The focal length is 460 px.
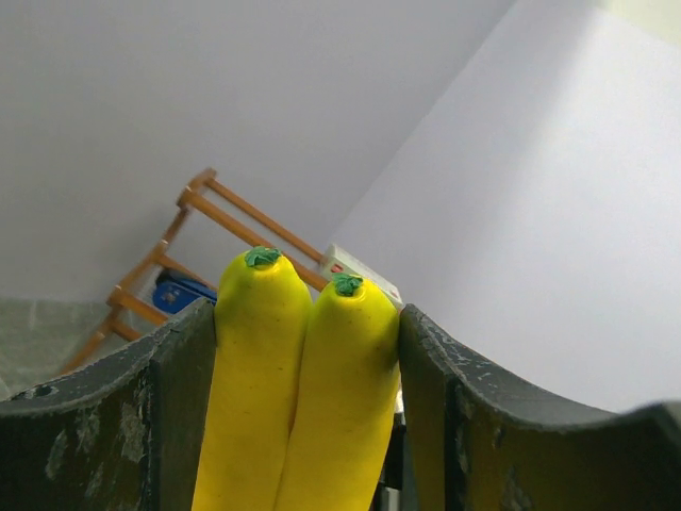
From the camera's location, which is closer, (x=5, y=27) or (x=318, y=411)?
(x=318, y=411)

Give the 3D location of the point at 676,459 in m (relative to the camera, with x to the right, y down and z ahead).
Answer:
(0.026, 0.016, 0.036)

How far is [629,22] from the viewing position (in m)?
0.764

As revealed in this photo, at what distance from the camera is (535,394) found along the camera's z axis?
0.261 ft

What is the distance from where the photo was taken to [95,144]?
0.559 metres

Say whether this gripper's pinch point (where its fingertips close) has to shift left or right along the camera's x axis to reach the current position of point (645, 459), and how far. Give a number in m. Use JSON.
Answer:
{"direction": "right", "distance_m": 0.036}

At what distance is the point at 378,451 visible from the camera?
0.140 m

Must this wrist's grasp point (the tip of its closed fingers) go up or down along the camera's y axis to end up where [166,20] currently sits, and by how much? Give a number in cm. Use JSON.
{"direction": "up", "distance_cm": 28.9}

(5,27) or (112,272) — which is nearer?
(5,27)

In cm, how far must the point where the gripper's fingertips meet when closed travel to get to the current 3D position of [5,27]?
48.7

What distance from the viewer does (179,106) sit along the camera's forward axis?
0.599 metres

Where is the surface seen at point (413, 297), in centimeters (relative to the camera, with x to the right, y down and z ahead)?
(14.2, 8.2, 90.2)

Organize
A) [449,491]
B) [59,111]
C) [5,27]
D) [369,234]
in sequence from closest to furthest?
1. [449,491]
2. [5,27]
3. [59,111]
4. [369,234]

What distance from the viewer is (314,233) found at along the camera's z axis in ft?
3.196

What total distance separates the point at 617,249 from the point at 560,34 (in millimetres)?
398

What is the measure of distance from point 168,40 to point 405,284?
1.940ft

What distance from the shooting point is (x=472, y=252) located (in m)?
0.849

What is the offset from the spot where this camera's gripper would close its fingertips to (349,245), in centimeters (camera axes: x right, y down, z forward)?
(2.9, -4.0, 85.1)

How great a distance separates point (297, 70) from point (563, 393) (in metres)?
0.652

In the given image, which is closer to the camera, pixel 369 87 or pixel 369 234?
pixel 369 87

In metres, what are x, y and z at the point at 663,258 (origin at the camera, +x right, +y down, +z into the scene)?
(0.483, 0.004, 0.693)

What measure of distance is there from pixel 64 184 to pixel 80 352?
214 mm

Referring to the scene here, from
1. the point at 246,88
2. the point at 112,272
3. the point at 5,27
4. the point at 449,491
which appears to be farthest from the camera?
the point at 112,272

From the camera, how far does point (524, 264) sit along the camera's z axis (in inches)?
31.39

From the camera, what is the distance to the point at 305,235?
0.963 metres

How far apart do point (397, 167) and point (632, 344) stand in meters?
0.524

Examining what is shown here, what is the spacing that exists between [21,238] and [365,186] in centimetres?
62.8
